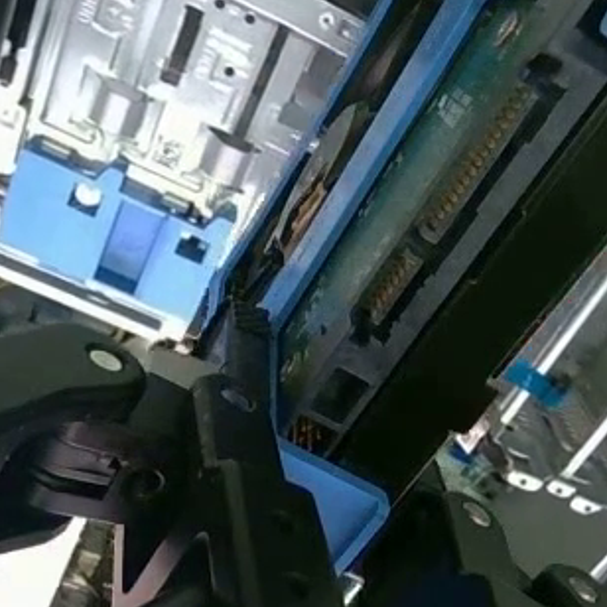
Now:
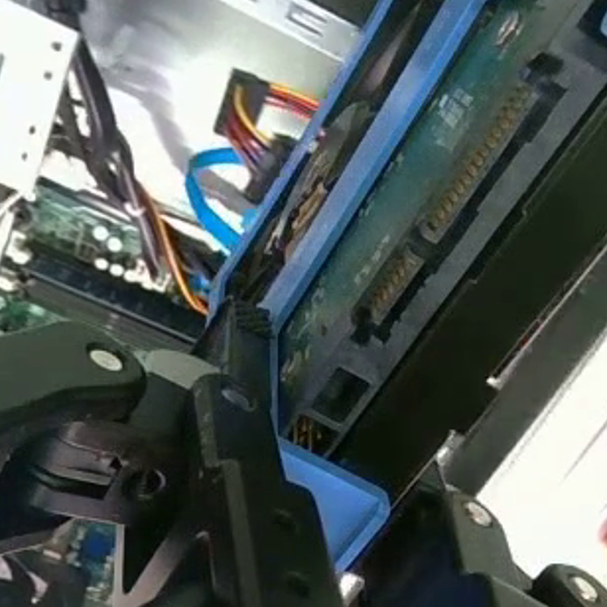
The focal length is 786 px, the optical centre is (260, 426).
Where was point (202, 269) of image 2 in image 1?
hidden
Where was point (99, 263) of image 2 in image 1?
hidden
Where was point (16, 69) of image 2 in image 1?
hidden
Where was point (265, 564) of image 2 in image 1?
on the gripper
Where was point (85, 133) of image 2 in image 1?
hidden
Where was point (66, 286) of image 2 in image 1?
hidden
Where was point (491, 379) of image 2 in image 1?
on the gripper
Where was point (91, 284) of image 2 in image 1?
hidden
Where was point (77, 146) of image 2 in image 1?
hidden
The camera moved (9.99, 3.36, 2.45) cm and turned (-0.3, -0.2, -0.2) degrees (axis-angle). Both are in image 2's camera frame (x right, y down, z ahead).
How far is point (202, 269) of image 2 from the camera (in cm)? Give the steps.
Same point in image 1: hidden, so can't triangulate
Depth ≈ 40.0 cm
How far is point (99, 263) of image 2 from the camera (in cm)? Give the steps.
Same point in image 1: hidden, so can't triangulate
Depth ≈ 44.1 cm
